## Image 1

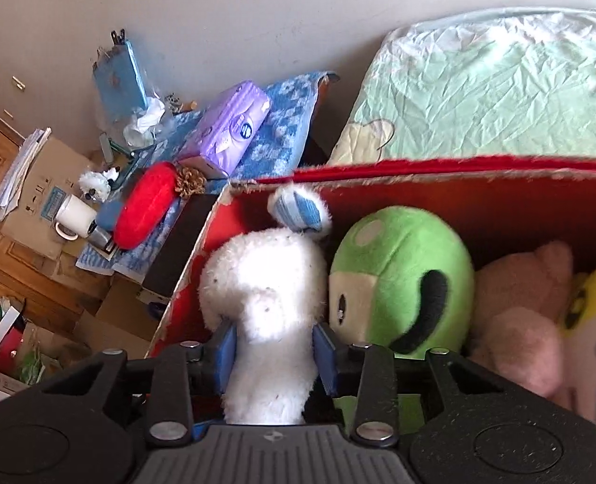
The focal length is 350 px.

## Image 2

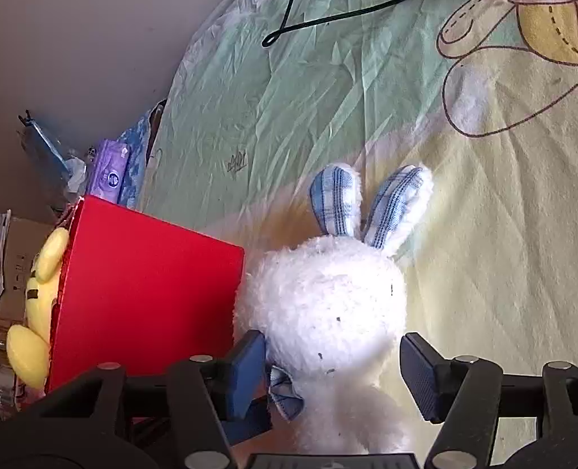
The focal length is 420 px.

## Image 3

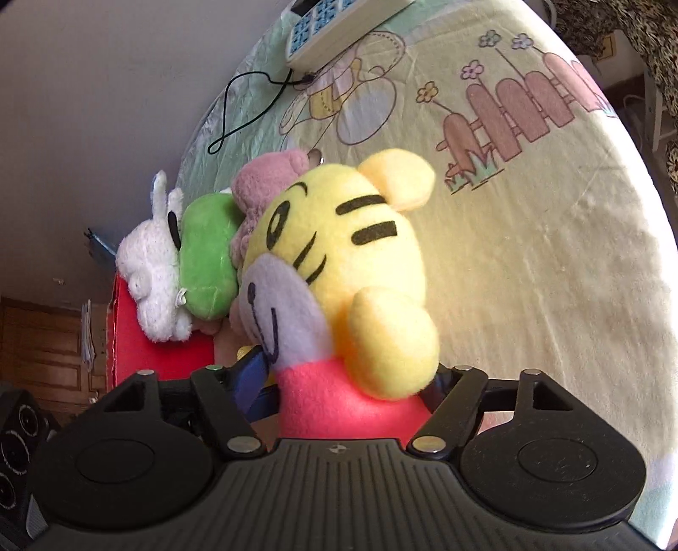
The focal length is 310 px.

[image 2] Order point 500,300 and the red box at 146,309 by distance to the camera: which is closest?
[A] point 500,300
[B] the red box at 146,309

A

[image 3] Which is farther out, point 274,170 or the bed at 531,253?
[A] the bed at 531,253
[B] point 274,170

B

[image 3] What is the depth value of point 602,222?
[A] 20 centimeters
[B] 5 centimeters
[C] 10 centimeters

C

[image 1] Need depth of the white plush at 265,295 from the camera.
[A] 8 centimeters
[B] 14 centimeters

B

